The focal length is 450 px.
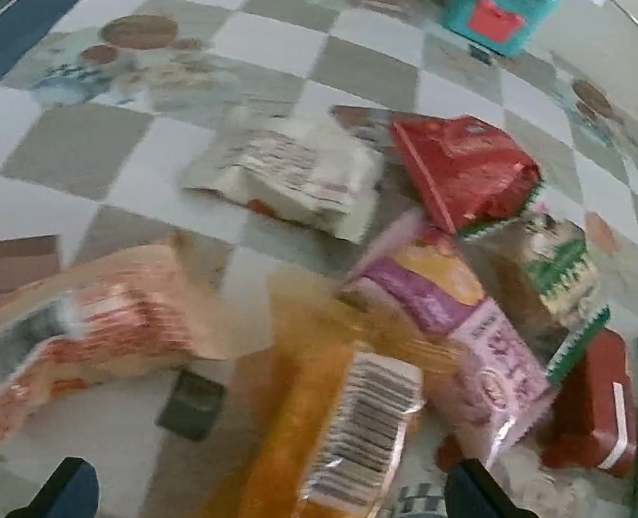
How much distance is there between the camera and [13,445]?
12.9 cm

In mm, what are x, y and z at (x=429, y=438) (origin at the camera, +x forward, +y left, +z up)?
(171, -48, -73)

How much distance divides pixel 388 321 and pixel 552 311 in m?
0.079

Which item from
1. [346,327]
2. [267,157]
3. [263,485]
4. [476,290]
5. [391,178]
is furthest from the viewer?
[391,178]

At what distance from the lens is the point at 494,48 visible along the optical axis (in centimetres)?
33.1

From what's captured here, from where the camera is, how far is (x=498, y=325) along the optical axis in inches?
6.49

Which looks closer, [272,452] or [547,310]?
[272,452]

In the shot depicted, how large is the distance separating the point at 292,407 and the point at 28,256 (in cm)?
13.5

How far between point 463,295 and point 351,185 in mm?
68

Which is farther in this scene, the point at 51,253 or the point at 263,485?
the point at 51,253

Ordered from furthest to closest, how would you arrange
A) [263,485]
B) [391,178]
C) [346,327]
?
[391,178] → [346,327] → [263,485]

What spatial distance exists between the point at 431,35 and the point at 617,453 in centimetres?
31.0

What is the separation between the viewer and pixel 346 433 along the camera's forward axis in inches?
4.72

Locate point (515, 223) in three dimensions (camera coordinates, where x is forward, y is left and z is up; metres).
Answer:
(0.185, -0.087, 0.018)

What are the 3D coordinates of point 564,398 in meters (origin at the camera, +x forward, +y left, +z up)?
(0.187, -0.122, -0.062)

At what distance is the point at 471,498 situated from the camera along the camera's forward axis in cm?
8.9

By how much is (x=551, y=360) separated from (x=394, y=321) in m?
0.082

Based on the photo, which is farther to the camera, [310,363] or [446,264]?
[446,264]

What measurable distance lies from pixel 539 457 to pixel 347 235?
0.452ft

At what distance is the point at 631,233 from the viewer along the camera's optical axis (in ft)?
0.900

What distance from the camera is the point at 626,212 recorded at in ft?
0.930

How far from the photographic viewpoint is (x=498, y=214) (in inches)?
7.63

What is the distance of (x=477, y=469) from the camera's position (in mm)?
95
